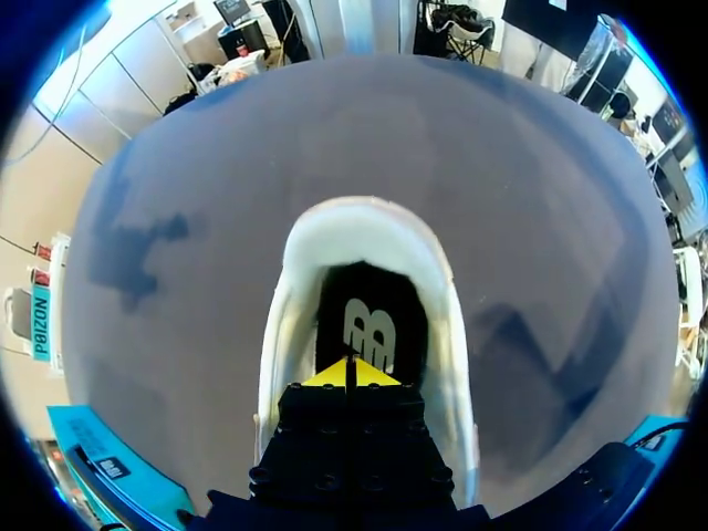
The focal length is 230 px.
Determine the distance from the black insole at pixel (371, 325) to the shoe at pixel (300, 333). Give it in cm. They're about 3.6 centimetres apart.
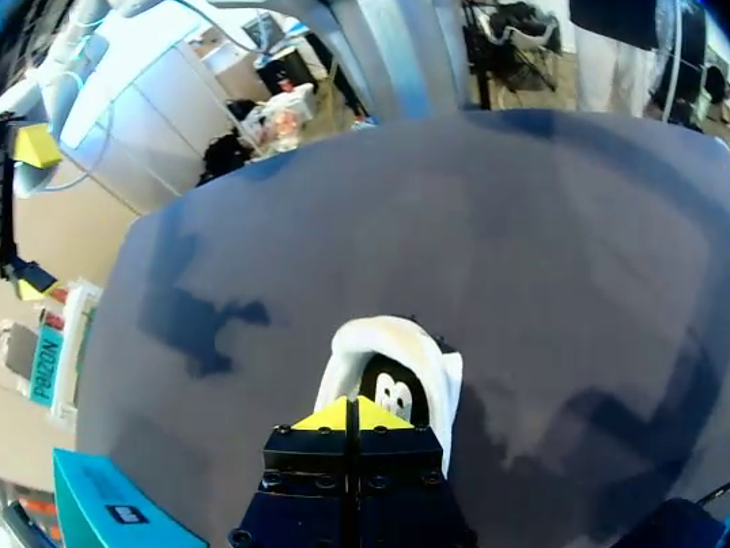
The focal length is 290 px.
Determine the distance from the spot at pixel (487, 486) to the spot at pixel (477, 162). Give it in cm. They're about 35.1 centimetres apart.
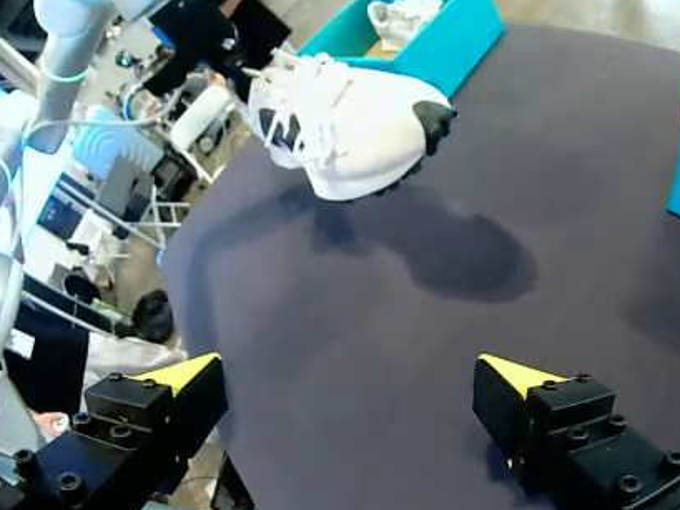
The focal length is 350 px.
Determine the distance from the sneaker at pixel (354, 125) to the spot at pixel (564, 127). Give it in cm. They're about 35.9 centimetres apart.
